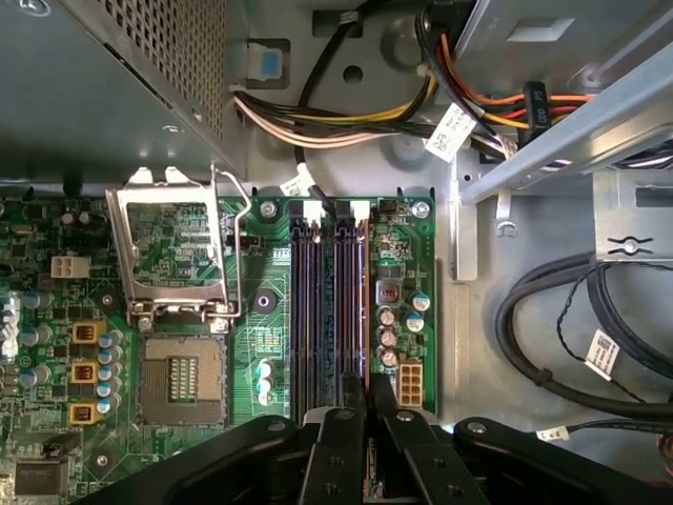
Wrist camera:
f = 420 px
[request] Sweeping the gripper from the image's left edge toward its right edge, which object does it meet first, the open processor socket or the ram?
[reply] The open processor socket.
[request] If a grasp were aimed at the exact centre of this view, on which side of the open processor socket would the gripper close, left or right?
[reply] Right.
